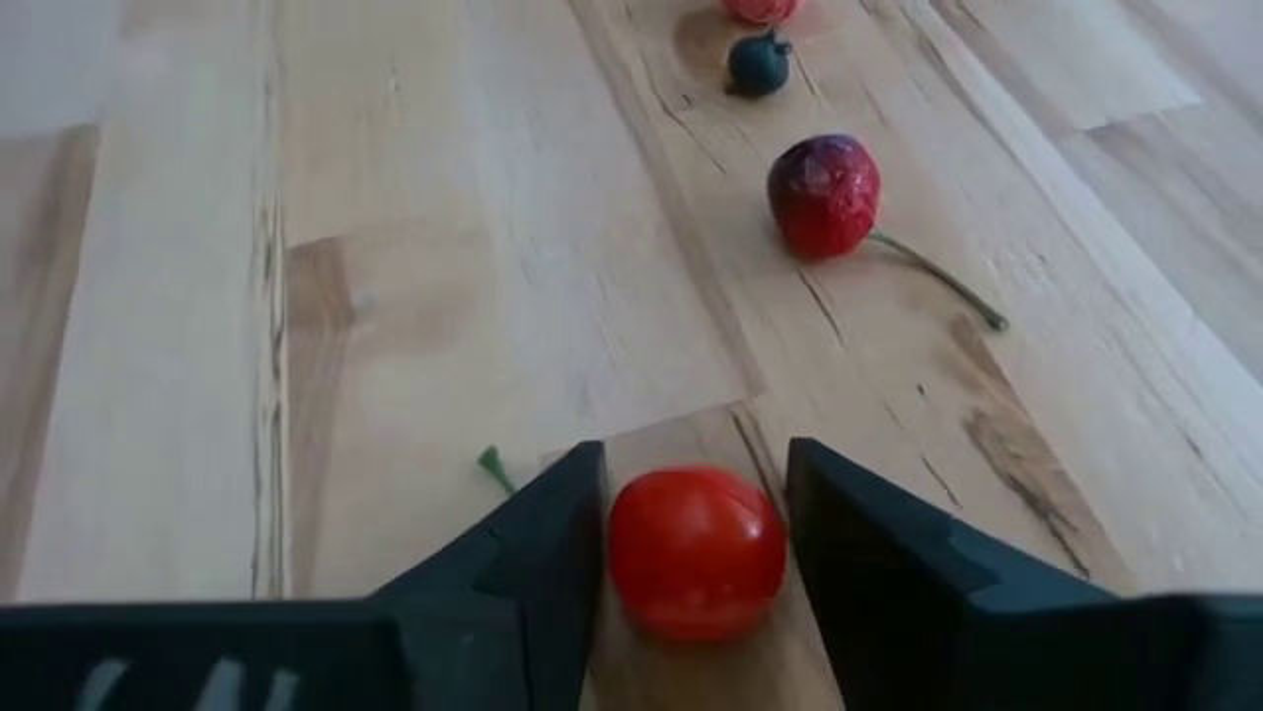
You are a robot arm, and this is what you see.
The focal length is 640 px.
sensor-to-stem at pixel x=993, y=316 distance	12.7 centimeters.
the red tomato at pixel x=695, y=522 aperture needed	2.6 centimeters.
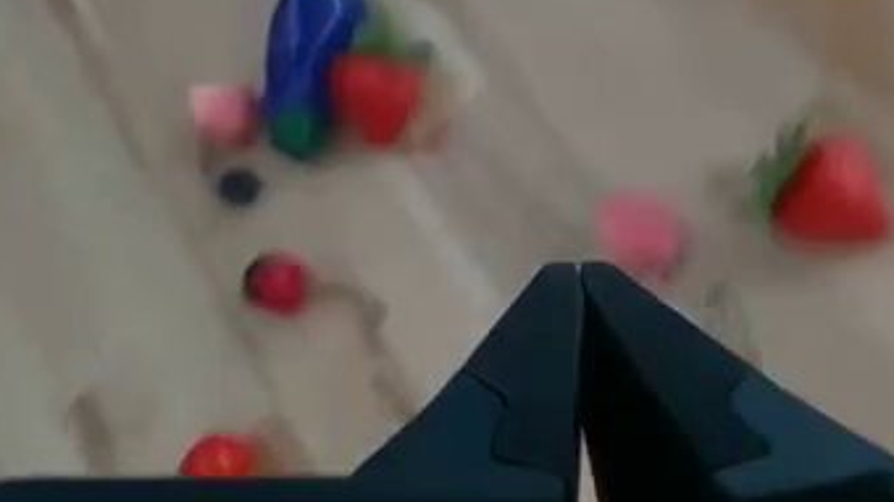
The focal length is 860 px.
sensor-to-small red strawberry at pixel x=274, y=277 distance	31.3 centimeters.
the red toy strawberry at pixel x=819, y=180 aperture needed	3.2 centimeters.
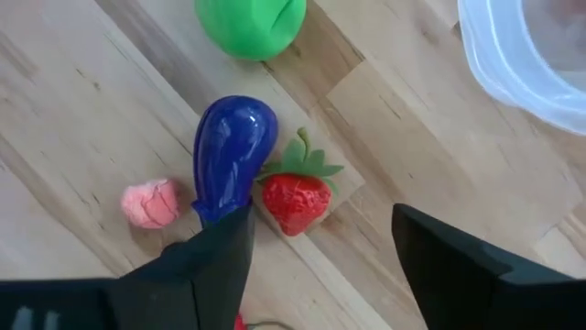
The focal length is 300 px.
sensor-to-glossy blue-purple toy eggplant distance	13.6 centimeters.
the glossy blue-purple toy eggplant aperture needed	3.2 centimeters.
